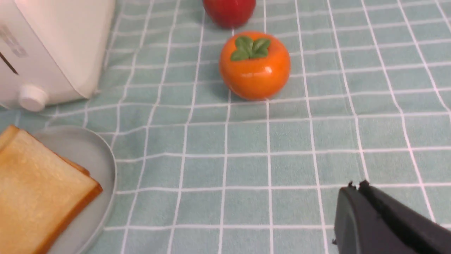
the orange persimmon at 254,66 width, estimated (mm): 83
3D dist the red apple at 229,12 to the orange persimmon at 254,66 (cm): 13.8
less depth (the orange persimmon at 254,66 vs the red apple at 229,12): orange persimmon
